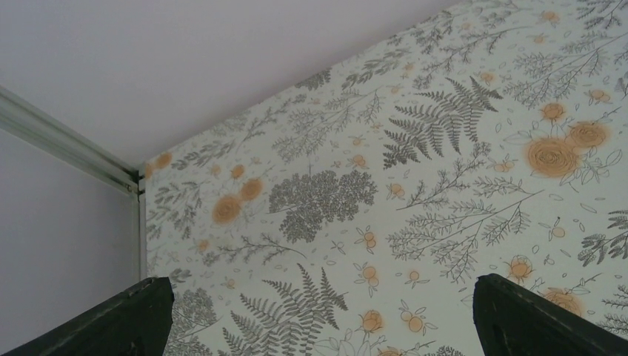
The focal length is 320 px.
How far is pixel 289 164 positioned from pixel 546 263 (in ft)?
0.935

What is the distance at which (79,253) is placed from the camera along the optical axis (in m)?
0.389

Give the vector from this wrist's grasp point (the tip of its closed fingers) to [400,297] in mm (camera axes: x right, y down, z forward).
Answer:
(77, 78, 202)

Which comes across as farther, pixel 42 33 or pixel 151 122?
pixel 151 122

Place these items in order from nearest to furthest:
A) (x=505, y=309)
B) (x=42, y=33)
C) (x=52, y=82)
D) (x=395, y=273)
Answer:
1. (x=505, y=309)
2. (x=395, y=273)
3. (x=42, y=33)
4. (x=52, y=82)

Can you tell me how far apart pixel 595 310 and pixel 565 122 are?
181mm

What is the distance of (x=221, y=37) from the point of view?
0.395 metres

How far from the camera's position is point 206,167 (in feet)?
1.493

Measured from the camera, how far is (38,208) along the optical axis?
36.5 centimetres

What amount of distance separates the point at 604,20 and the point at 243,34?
0.425 m

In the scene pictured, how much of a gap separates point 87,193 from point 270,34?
1.089 feet

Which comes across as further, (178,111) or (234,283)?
(178,111)

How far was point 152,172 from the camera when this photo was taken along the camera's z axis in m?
0.486

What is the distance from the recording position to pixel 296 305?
32.4 cm

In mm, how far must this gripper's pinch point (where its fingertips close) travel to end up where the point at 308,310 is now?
244

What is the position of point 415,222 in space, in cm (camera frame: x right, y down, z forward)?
(10.2, 4.6, 32.6)

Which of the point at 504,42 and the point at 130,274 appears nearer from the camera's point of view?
the point at 504,42

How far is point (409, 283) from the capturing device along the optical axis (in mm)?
301

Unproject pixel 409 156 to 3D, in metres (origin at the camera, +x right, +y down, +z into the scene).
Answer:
(0.106, -0.024, 0.363)

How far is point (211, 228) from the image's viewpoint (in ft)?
1.321

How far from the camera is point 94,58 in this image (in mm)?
369

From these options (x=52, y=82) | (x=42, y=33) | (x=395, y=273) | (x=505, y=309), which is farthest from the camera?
(x=52, y=82)

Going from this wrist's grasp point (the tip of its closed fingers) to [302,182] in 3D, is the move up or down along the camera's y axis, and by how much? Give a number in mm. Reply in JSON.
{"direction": "up", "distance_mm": 28}

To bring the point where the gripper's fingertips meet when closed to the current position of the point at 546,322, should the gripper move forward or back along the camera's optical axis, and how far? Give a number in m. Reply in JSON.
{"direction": "back", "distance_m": 0.031}

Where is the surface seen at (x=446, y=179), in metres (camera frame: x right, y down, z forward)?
(0.138, 0.003, 0.337)

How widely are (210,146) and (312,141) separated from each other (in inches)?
6.28

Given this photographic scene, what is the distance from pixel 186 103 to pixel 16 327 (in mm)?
308
